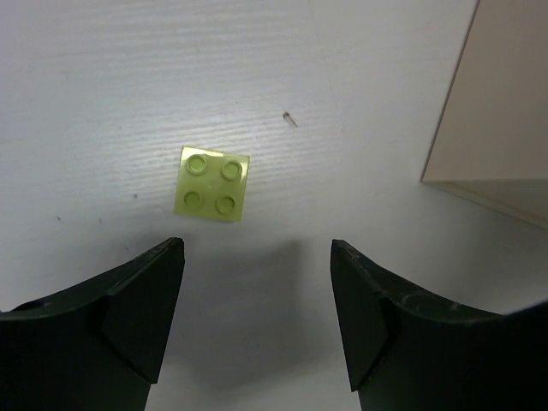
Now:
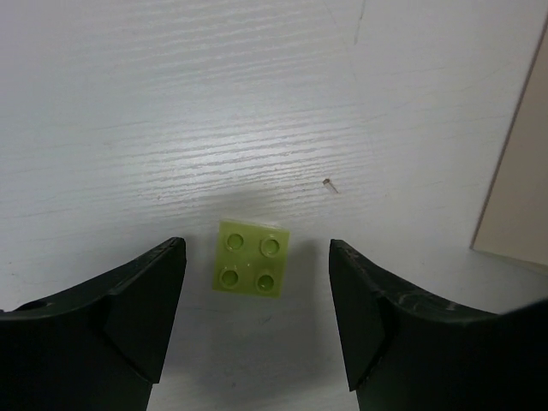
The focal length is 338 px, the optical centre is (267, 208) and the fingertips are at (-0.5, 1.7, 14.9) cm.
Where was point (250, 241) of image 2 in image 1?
[211, 165]
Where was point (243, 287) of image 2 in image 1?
[205, 209]
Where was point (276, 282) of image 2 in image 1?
[237, 205]
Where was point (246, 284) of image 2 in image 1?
[207, 205]
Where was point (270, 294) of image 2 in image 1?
[232, 220]
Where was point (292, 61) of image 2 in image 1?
out of view
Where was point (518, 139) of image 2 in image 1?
[462, 77]
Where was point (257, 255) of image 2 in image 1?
[218, 178]
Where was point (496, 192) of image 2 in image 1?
[443, 127]
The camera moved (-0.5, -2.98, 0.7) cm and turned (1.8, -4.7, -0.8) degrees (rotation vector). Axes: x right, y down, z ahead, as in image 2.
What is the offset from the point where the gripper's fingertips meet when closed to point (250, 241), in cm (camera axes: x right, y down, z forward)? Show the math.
Same point in image 1: (211, 165)
Lens distortion: small
Corrected for the turn = (211, 165) rotated by (-1.8, 4.7, 0.8) degrees = (240, 176)
Parallax in y = 176 - 241 = -65 px
Pixels from centre = 176 - 208 = -32 px
Depth = (focal length * move down - pixels from centre * move ahead) / parallax = (338 * (-2.98) - (-32) * 0.7) / (-65) = (-1007.24 - (-22.4)) / (-65) = -984.84 / (-65) = 15.2 cm
Right of the camera = (x - centre x) * depth / focal length = (250 - 267) * 15.2 / 338 = -0.8 cm
Down from the camera = (y - centre y) * depth / focal length = (241 - 208) * 15.2 / 338 = 1.5 cm
From the fingertips = (right, down, depth) - fingertips = (-0.8, 1.5, 15.2) - (-0.5, 1.7, 14.9) = (-0.3, -0.2, 0.3) cm
Between the fingers? yes
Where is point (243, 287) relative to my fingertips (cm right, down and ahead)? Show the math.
Same point in image 1: (205, 209)
Lens distortion: small
Corrected for the turn = (205, 209) rotated by (-1.8, 4.7, 0.8) degrees = (233, 219)
Parallax in y = 219 - 287 = -68 px
Pixels from centre = 219 - 208 = 11 px
Depth = (focal length * move down - pixels from centre * move ahead) / parallax = (338 * (-2.98) - 11 * 0.7) / (-68) = (-1007.24 - 7.7) / (-68) = -1014.94 / (-68) = 14.9 cm
Right of the camera = (x - centre x) * depth / focal length = (243 - 267) * 14.9 / 338 = -1.1 cm
Down from the camera = (y - centre y) * depth / focal length = (287 - 208) * 14.9 / 338 = 3.5 cm
From the fingertips = (right, down, depth) - fingertips = (-1.1, 3.5, 14.9) - (-0.5, 1.7, 14.9) = (-0.6, 1.8, 0.0) cm
Between the fingers? maybe
